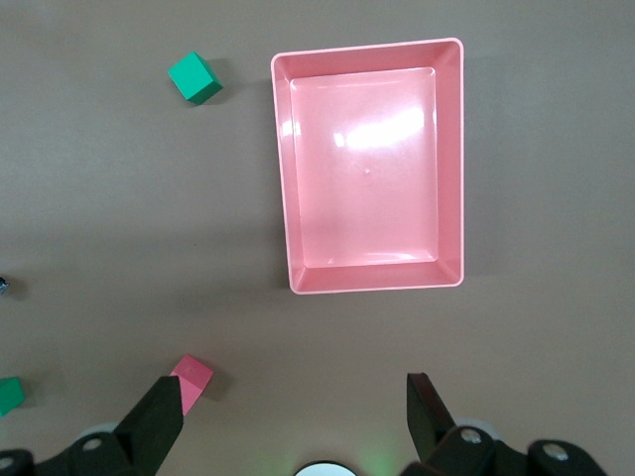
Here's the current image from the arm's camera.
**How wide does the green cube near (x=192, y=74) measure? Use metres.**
Probably around 0.053 m.

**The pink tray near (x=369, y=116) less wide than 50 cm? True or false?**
true

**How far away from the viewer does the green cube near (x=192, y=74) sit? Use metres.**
About 0.535 m from the camera.

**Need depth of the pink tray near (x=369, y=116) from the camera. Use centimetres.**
It's 58.1 cm away.

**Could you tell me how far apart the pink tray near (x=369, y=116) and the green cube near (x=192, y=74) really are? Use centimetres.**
About 26.1 cm.

